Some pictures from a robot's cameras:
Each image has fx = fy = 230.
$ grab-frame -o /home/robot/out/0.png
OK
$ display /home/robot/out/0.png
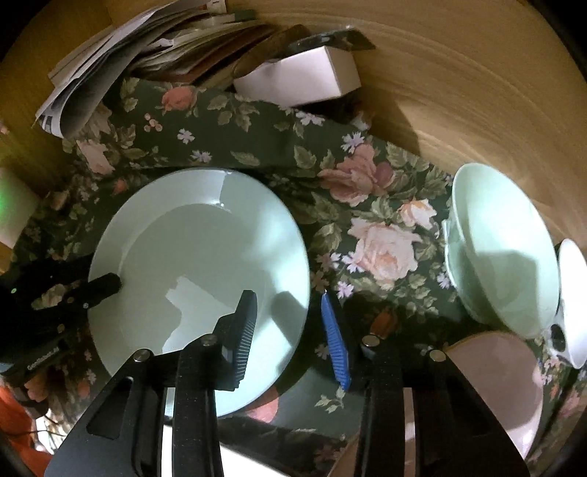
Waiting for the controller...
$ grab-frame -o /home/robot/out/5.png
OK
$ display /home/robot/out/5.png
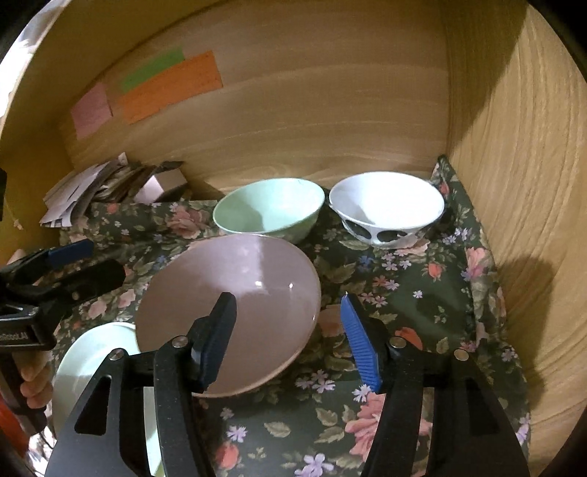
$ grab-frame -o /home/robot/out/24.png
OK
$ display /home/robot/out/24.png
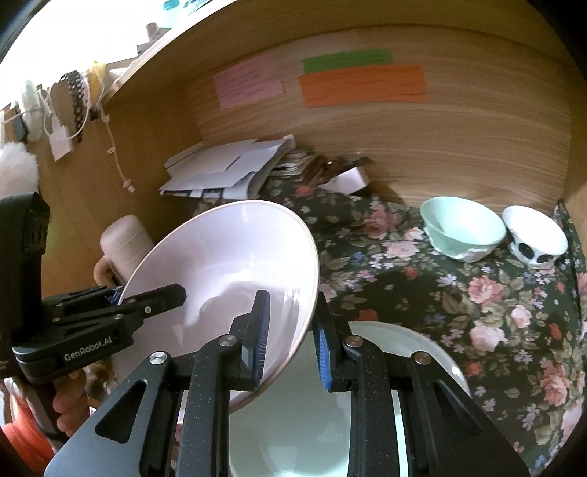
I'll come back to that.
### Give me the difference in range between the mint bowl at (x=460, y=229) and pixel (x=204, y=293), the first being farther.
117 mm

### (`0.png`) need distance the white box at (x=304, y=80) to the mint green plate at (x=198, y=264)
141 mm

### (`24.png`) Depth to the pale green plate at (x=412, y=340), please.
164 mm

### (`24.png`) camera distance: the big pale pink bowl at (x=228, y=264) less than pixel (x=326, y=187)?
yes

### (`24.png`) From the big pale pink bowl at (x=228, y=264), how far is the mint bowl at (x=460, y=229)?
361 mm

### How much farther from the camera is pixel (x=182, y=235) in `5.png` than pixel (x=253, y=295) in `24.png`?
174 mm

